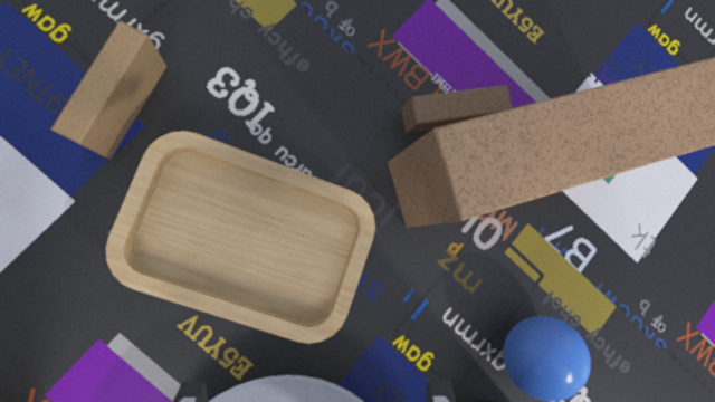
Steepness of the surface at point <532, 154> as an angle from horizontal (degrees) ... 0 degrees
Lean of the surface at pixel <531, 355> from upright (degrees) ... 38 degrees
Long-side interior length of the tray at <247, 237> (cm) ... 9.6 centimeters
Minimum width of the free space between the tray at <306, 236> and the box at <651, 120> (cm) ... 1.9 centimeters
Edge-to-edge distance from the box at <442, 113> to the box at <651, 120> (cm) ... 0.7 centimeters
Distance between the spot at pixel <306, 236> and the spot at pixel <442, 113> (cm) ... 9.1 centimeters
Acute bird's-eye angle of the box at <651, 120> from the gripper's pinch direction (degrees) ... 16 degrees
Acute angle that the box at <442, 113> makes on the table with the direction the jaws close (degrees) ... 10 degrees
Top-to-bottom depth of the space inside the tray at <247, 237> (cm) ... 1.1 centimeters
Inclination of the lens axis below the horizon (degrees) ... 79 degrees
